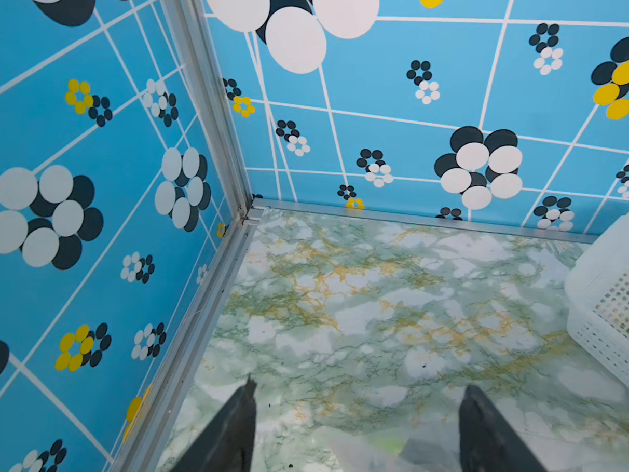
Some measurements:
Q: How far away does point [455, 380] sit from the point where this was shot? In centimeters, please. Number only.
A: 48.7
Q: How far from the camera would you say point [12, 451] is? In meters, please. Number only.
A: 0.363
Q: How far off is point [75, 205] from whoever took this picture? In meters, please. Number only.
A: 0.382
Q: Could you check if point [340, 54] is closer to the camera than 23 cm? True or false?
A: false
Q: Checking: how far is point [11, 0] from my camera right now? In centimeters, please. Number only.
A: 29.4
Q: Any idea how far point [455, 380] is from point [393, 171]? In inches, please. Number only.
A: 13.5
